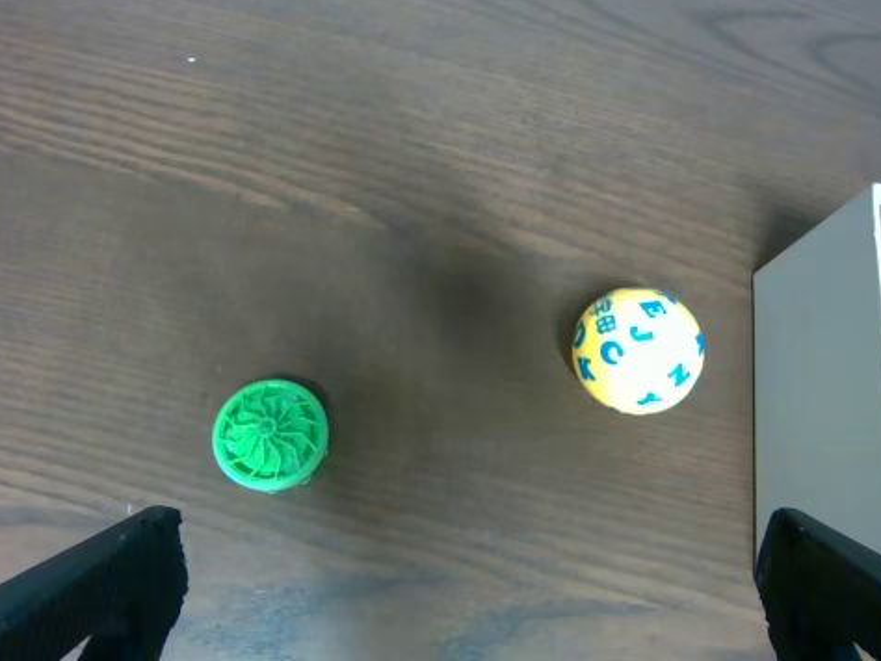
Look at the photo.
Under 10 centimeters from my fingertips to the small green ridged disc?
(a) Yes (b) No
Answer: b
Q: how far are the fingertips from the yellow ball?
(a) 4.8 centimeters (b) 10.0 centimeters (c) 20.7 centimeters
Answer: c
